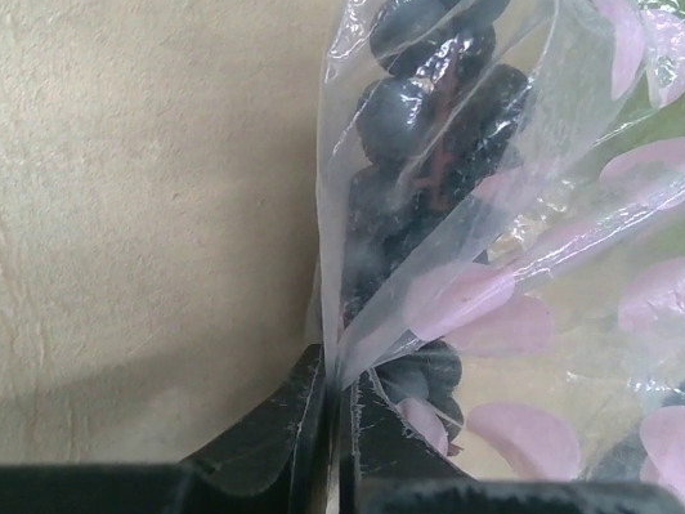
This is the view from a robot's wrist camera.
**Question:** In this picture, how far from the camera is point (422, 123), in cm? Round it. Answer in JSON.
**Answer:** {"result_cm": 14}

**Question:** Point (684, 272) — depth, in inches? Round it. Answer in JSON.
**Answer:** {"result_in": 7}

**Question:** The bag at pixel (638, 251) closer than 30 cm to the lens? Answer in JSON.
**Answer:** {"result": true}

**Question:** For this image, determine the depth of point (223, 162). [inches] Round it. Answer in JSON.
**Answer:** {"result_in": 7}

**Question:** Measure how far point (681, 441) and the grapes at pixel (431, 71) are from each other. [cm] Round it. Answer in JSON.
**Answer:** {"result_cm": 14}

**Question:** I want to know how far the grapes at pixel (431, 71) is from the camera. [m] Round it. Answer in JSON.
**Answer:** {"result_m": 0.14}

